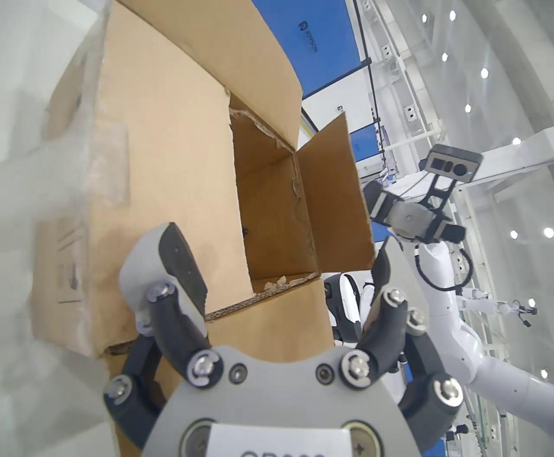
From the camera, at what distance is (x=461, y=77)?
4983mm

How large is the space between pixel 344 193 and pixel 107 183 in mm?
281

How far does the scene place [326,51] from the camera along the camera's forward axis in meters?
2.22

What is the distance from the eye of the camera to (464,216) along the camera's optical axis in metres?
5.69

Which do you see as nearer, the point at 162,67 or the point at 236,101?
the point at 162,67

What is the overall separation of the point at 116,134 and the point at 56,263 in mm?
92

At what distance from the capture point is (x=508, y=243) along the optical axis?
16.928 ft

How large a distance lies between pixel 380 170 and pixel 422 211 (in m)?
6.03

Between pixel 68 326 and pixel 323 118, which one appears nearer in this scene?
pixel 68 326

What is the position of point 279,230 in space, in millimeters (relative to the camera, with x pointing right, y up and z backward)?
(-4, -4, -398)

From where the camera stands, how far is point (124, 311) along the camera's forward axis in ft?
0.34

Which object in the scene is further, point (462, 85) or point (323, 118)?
point (462, 85)

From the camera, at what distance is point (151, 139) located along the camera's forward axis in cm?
13.7

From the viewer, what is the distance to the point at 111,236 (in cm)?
10.7

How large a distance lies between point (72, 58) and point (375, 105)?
3861 mm

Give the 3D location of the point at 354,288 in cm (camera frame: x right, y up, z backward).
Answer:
(80.0, -65.9, -228.2)

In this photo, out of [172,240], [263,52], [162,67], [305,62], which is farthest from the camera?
[305,62]

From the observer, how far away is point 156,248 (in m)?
0.09

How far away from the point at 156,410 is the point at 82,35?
433 millimetres

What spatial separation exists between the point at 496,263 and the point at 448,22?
21.248ft

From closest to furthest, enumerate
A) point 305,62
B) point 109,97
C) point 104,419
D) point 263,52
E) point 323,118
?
point 109,97 < point 104,419 < point 263,52 < point 305,62 < point 323,118

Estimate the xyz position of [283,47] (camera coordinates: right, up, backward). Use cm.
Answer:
(1.2, 193.2, -211.7)

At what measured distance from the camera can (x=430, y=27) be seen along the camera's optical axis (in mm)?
5026
